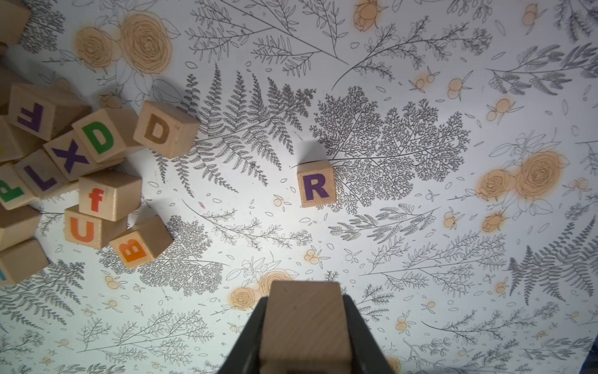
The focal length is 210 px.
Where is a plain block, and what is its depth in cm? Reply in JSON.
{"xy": [92, 231], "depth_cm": 17.7}
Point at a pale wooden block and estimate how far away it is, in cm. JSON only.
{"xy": [104, 130], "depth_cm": 15.4}
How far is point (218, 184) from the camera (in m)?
0.197
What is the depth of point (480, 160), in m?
0.194
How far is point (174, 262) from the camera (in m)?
0.220
